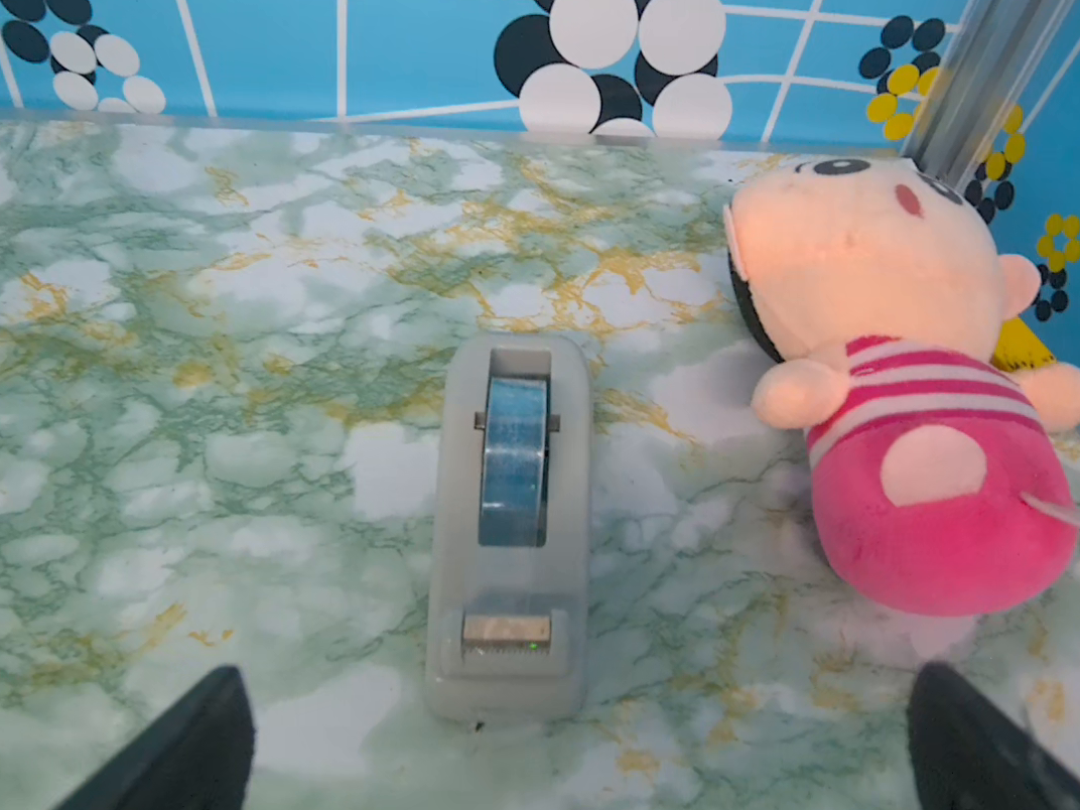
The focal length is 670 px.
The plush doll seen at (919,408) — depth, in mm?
Close to 225 mm.
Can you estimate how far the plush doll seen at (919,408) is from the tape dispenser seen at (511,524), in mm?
roughly 139 mm
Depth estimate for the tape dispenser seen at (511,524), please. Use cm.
21.9 cm or so.
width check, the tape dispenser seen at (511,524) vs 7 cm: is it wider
Nope.
